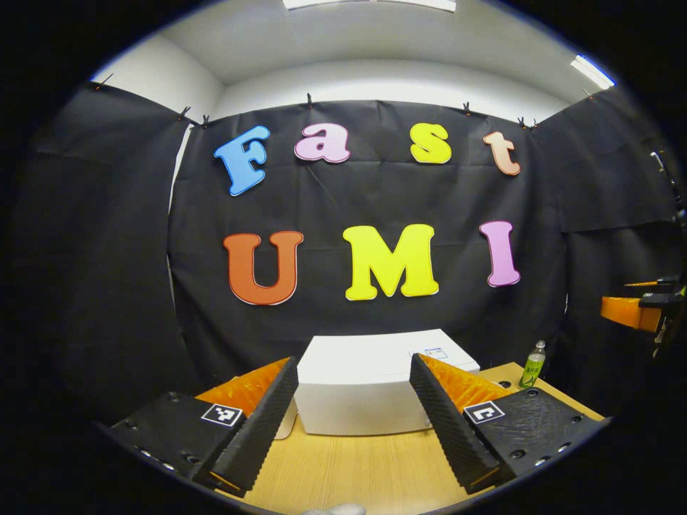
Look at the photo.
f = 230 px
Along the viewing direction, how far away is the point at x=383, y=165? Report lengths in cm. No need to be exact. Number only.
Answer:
81
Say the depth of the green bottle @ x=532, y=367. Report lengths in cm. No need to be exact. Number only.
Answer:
42
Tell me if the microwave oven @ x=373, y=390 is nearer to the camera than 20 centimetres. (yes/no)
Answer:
No.
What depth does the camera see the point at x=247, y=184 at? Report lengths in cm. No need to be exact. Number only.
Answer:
80
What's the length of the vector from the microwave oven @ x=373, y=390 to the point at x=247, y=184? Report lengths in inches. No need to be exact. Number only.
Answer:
34
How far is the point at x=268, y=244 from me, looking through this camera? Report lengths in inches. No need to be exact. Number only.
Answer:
31
